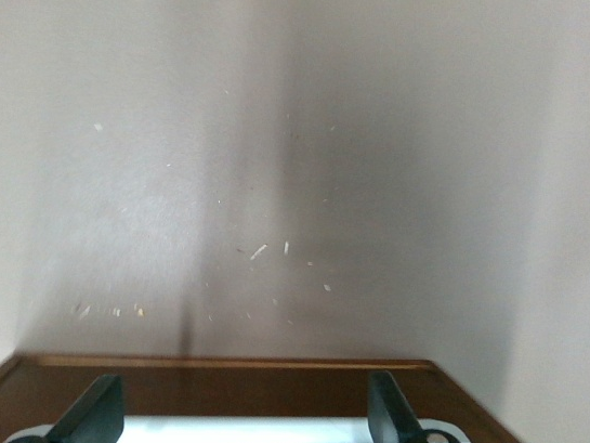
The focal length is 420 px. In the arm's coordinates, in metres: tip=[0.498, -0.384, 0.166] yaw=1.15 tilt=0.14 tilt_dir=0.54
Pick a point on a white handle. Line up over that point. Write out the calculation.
White handle: at (248, 435)
Going straight down, the gripper lands at: (236, 272)
Error right in the image: about 0.001 m
Error up in the image: about -0.039 m
Image right, in the arm's axes = (cos(yaw), sin(yaw)) = (cos(1.15), sin(1.15)) = (0.408, 0.913)
Image up, in the arm's axes = (-sin(yaw), cos(yaw)) = (-0.913, 0.408)
Move = error right * image right + error up * image up = 0.001 * (0.408, 0.913) + (-0.039) * (-0.913, 0.408) = (0.036, -0.015) m
Target = tip + move = (0.498, -0.384) + (0.036, -0.015) = (0.534, -0.399) m
Distance to move = sqrt(0.036^2 + (-0.015)^2) = 0.039 m
Already lined up (within 0.02 m)? 0.039 >= 0.02, so no
